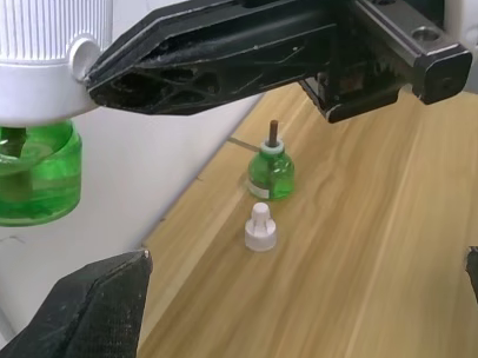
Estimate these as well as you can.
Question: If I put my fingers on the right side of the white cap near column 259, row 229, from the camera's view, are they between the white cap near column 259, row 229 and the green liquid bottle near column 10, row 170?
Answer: no

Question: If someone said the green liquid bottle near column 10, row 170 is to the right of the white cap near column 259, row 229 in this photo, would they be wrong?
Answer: yes

